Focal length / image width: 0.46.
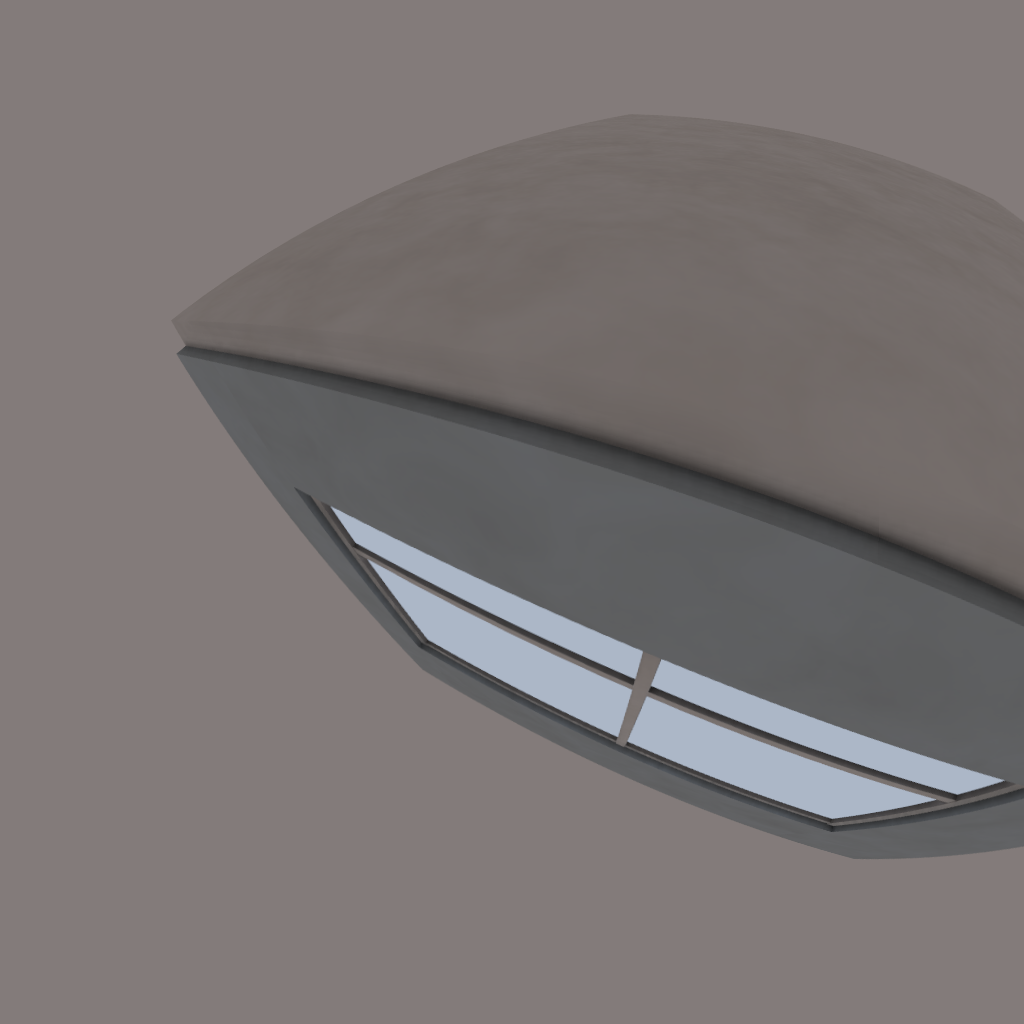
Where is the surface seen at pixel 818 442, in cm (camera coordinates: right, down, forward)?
(30.9, -7.0, 39.7)

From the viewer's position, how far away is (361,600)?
2.253 metres

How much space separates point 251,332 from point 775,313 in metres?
0.988

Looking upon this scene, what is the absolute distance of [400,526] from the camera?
1088 mm

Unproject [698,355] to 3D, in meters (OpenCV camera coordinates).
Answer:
(0.223, -0.187, 0.506)

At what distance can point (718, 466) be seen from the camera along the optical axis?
501 millimetres

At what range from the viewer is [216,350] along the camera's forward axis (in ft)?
3.358

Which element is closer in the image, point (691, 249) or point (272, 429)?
point (691, 249)

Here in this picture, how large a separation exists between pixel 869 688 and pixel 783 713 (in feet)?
1.280

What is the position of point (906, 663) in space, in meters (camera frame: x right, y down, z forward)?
(0.565, 0.217, 0.476)

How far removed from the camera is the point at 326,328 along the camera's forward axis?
2.331 feet

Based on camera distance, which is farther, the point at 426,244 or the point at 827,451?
the point at 426,244

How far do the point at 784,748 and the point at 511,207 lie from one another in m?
1.602

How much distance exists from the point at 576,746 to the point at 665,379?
237.8cm

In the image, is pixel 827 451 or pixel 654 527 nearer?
pixel 827 451

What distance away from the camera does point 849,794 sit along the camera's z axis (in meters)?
1.103

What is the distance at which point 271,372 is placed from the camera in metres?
0.861

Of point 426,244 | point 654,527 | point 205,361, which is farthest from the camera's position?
point 205,361

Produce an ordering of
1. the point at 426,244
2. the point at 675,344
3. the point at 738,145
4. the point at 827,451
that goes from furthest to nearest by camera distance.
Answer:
the point at 738,145 → the point at 426,244 → the point at 675,344 → the point at 827,451

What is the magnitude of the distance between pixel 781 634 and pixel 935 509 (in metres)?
0.313

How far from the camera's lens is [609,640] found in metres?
1.085

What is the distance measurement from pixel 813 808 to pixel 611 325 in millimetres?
2080

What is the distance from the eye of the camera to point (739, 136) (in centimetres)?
189.4
